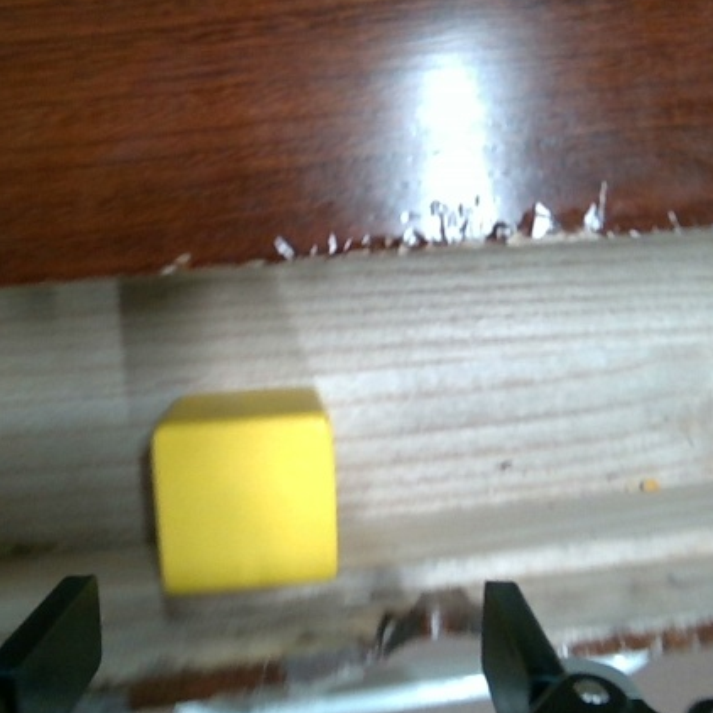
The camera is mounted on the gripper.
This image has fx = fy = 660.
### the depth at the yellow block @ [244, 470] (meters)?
0.189 m

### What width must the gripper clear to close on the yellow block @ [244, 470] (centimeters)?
5.1 cm

